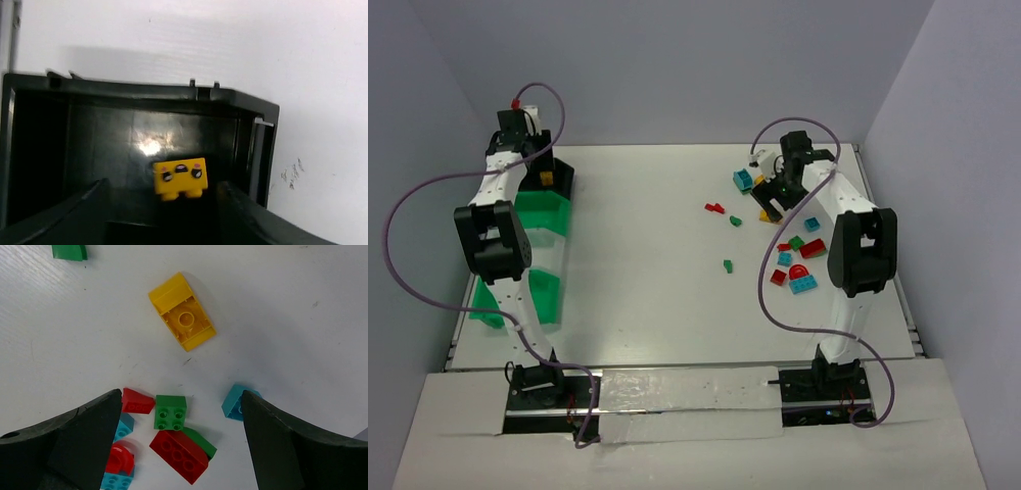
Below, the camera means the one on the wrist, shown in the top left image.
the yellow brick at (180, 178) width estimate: 2.6 cm
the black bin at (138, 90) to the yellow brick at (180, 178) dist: 8.1 cm
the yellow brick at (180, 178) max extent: 4.1 cm
